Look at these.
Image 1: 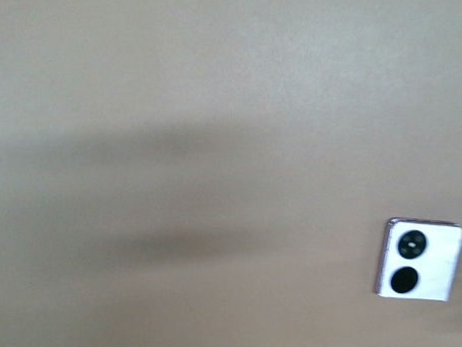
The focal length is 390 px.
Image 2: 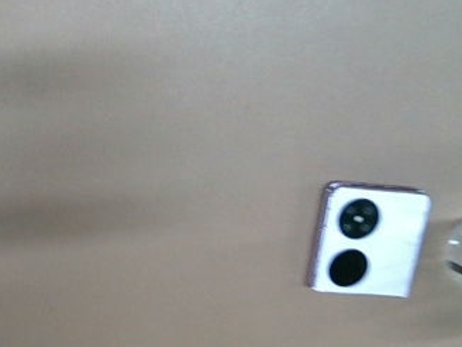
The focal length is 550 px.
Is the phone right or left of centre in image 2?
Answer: right
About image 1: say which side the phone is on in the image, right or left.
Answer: right
